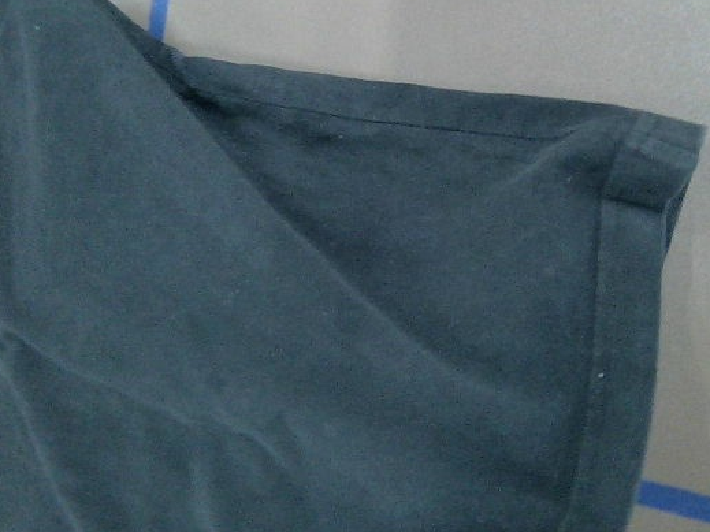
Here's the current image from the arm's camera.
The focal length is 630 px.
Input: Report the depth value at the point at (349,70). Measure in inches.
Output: 10.8 inches
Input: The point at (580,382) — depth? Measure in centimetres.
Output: 23.1 centimetres
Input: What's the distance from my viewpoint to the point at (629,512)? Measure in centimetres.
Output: 22.5 centimetres
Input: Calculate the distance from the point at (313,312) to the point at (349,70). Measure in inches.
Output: 4.2 inches
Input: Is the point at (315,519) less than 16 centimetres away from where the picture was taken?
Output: Nope
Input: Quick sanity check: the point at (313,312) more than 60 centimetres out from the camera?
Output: Nope
